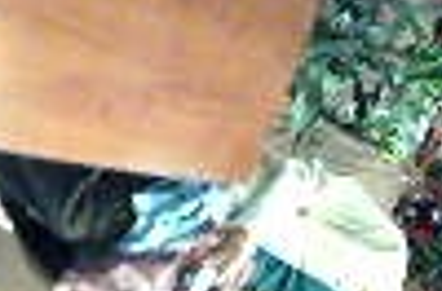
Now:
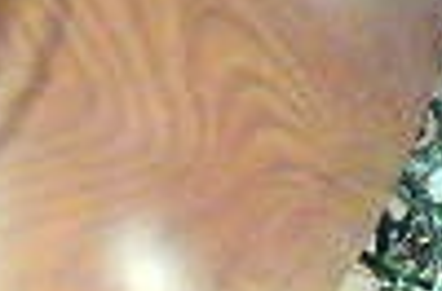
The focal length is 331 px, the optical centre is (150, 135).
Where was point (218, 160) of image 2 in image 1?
out of view
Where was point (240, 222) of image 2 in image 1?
out of view
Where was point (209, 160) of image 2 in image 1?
out of view
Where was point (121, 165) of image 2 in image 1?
out of view
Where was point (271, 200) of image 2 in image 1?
out of view
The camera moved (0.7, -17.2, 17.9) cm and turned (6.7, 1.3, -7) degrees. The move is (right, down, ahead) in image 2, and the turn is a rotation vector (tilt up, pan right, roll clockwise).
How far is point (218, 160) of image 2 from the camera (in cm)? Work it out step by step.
In image 1: out of view, so can't triangulate
Estimated depth ~ 13.5 cm
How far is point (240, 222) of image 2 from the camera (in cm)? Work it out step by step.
In image 1: out of view, so can't triangulate
Estimated depth ~ 15.8 cm
